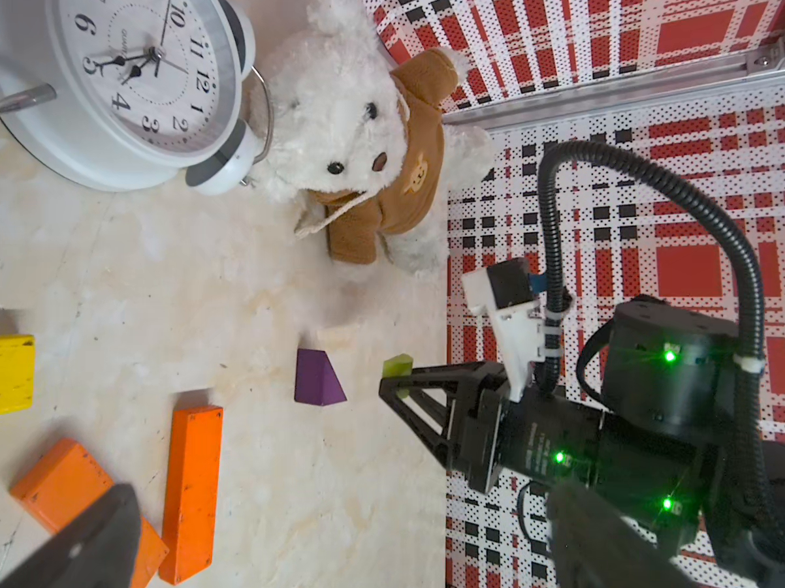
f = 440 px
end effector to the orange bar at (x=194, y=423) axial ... 13.2 cm
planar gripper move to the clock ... 10.1 cm left; 7.6 cm up
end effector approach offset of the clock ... 15.0 cm
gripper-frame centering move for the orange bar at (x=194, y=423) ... 8.8 cm left; 11.5 cm down
